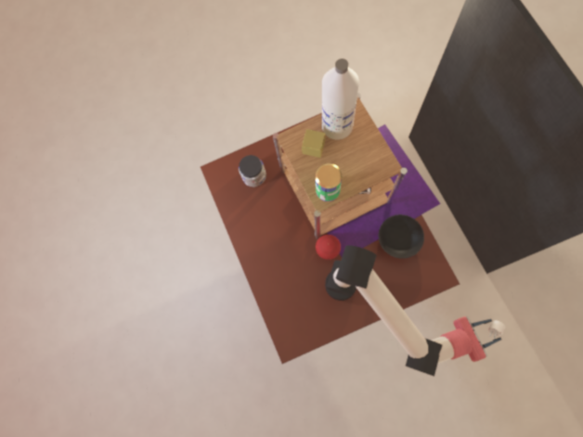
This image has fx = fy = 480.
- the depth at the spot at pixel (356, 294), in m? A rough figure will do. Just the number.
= 1.5
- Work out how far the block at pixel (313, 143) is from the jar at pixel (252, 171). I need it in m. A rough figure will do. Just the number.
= 0.3
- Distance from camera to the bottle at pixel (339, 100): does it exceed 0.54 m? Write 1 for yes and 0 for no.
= 1
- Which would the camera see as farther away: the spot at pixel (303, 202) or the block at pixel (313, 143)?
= spot at pixel (303, 202)
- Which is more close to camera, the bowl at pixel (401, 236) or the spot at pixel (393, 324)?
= spot at pixel (393, 324)
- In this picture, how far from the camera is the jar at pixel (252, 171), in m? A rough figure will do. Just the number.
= 1.6
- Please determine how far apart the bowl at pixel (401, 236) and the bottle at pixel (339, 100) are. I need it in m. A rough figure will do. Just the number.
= 0.6
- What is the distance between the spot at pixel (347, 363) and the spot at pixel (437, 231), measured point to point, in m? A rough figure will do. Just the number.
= 0.7
